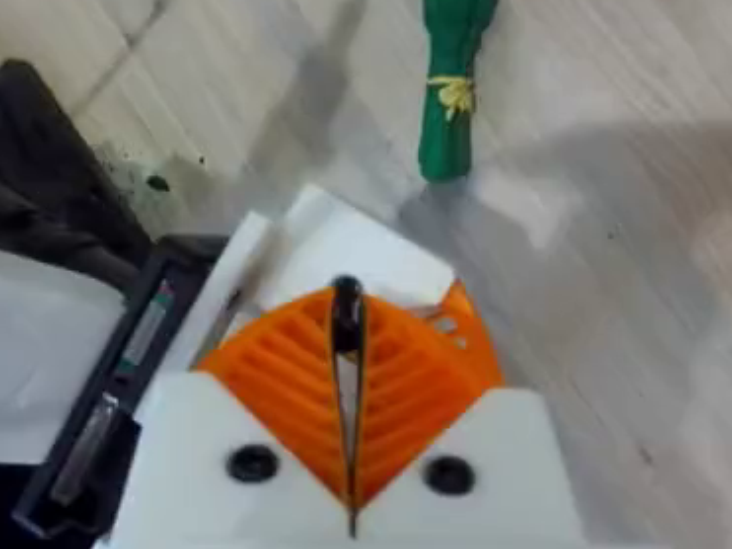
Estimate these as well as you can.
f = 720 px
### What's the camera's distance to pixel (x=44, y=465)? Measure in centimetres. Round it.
21cm

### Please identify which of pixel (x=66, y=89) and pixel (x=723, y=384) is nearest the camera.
pixel (x=723, y=384)

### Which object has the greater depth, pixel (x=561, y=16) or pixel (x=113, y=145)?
pixel (x=113, y=145)

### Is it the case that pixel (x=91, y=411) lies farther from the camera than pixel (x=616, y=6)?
no

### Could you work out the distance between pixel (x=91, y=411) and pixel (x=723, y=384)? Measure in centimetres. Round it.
29cm

